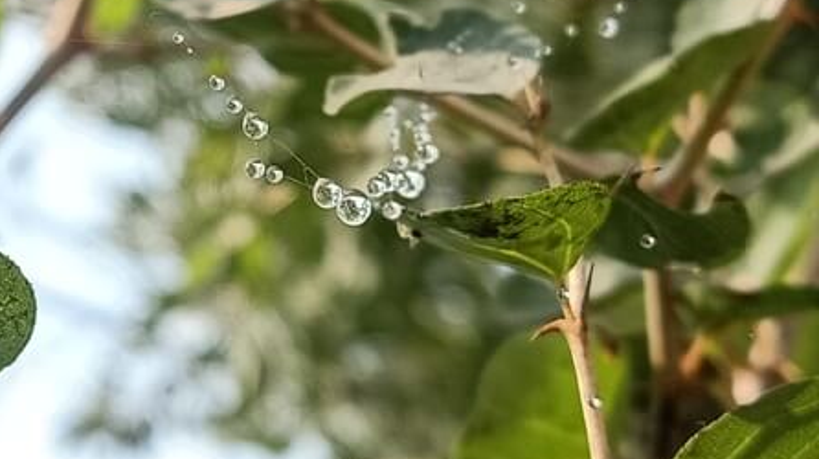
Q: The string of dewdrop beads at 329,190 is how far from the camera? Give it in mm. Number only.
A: 167
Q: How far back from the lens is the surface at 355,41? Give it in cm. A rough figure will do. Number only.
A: 21
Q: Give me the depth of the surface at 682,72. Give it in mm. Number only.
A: 199
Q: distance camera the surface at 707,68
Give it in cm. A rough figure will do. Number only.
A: 20
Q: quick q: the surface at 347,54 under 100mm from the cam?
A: No.
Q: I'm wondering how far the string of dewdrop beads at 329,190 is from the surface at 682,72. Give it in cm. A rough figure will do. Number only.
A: 5
